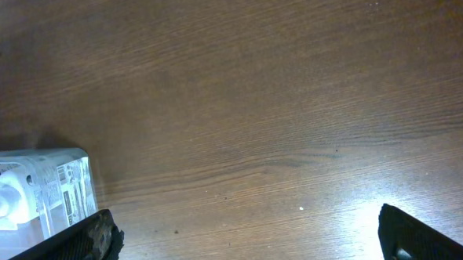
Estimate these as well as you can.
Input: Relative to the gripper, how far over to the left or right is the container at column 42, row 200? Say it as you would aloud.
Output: Left by twenty-two centimetres.
